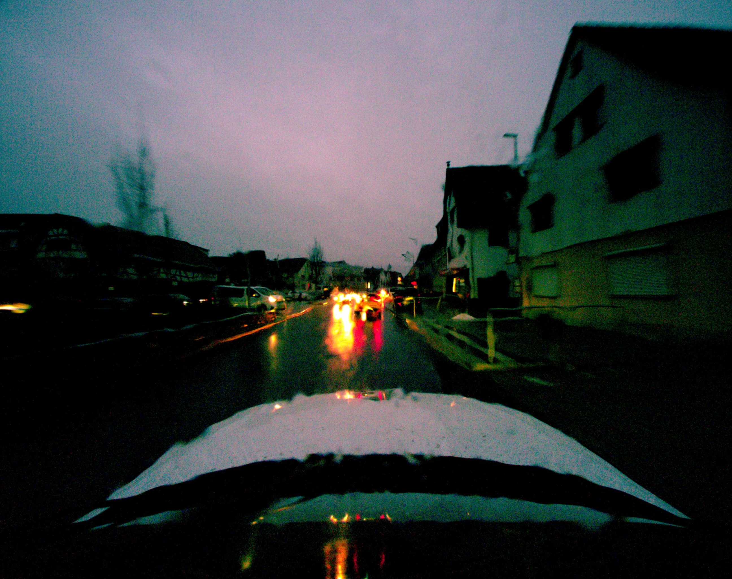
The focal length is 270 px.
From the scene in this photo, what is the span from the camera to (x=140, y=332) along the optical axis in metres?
6.59

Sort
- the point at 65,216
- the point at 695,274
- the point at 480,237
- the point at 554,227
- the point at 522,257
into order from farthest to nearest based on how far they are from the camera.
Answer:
the point at 65,216, the point at 480,237, the point at 522,257, the point at 554,227, the point at 695,274

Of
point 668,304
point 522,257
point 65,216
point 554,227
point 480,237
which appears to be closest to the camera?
point 668,304

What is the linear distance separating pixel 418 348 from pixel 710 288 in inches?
246

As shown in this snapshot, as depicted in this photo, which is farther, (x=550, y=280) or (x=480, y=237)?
(x=480, y=237)

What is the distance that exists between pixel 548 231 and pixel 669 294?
194 inches

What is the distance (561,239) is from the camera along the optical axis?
33.3ft

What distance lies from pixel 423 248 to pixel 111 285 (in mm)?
52436

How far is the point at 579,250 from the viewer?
9.33 metres

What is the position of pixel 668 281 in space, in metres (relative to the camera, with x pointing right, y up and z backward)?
(7.10, 0.15, -6.55)

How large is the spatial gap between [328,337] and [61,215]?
41097 mm

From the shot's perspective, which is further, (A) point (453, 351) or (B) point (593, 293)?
(B) point (593, 293)

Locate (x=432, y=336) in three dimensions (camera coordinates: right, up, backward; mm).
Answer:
(1819, -1425, -8171)

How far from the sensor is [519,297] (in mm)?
12521

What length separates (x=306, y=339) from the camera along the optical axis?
8.77 meters

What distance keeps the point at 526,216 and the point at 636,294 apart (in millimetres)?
6020

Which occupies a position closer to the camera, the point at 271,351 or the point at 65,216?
the point at 271,351

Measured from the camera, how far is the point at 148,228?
7.90 meters

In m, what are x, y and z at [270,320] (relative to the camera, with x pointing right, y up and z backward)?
(-5.47, -1.75, -14.92)

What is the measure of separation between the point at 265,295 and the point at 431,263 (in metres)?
25.9

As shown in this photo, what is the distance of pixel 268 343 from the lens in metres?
8.06

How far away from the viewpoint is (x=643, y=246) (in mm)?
7027

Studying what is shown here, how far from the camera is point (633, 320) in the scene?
24.5ft
